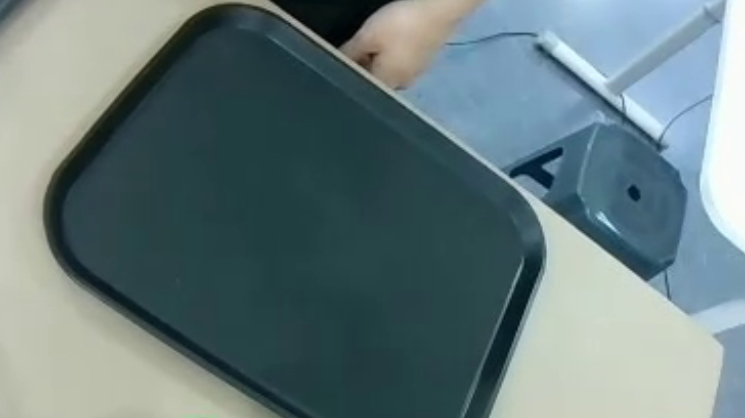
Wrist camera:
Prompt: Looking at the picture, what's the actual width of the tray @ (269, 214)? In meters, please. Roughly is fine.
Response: Side to side, the width of the tray @ (269, 214) is about 0.34 m.

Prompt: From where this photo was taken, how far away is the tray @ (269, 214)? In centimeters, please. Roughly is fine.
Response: The tray @ (269, 214) appears at a camera distance of 51 cm.

